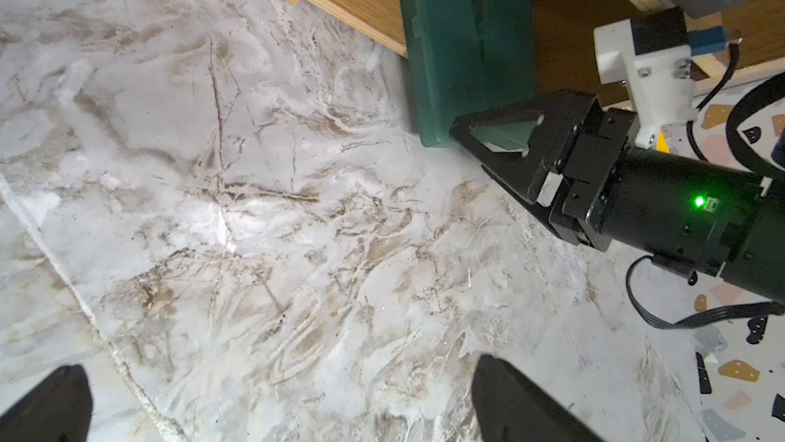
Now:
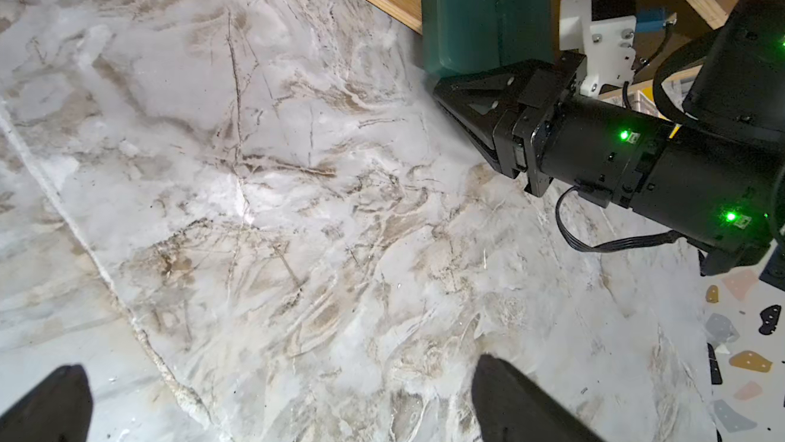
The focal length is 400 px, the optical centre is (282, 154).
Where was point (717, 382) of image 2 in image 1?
[706, 392]
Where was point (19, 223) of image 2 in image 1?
[0, 260]
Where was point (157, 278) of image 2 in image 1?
[138, 310]
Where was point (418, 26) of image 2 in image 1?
[400, 49]
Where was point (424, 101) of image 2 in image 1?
[409, 124]
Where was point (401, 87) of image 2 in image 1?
[384, 109]
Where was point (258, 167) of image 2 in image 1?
[240, 194]
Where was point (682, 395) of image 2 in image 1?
[670, 406]
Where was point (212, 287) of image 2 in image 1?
[194, 316]
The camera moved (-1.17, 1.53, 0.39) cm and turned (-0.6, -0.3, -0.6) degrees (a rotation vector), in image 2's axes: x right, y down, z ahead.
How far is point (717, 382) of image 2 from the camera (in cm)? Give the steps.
Match in image 1: (706, 392)
Lens distortion: small, but non-square pixels can throw off triangulation
Depth by eye ≈ 58.2 cm
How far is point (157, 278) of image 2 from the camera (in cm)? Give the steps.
Match in image 1: (138, 310)
Lens distortion: small, but non-square pixels can throw off triangulation
Depth by eye ≈ 23.5 cm
